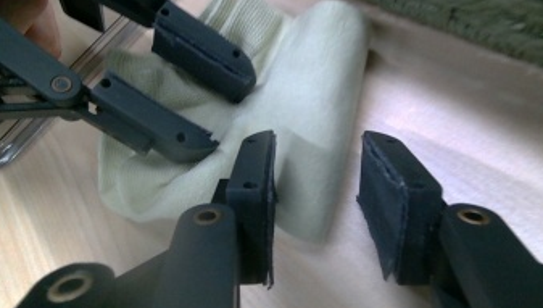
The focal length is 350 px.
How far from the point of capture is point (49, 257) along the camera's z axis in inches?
6.04

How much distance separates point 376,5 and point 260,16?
0.047 m

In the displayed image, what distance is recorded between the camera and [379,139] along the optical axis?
0.275 ft

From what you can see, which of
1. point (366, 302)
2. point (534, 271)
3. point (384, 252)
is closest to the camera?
point (534, 271)

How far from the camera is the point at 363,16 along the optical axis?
0.344ft

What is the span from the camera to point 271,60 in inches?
5.29

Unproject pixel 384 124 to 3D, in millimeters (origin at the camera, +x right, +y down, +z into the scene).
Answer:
(39, -10, 117)

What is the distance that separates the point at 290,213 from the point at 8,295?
0.442 ft

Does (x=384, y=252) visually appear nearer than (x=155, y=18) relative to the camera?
Yes

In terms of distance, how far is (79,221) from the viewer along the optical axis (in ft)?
0.507

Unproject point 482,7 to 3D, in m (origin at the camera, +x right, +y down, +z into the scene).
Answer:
(0.064, -0.044, 0.100)

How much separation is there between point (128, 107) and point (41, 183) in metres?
0.102

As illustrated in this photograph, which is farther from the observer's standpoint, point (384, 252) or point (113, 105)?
point (113, 105)

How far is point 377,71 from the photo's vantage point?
126mm

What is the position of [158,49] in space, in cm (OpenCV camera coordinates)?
(-4.1, -3.9, 12.9)

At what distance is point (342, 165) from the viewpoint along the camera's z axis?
3.79 inches

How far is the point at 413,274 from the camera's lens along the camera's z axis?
0.071 meters

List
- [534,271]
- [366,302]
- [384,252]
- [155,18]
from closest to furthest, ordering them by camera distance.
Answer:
[534,271], [384,252], [366,302], [155,18]

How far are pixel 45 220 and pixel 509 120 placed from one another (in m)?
0.189

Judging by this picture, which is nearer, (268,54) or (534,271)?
(534,271)

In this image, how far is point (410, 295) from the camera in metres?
0.094

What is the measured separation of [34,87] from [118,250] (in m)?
0.070

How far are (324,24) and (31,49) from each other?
83 mm
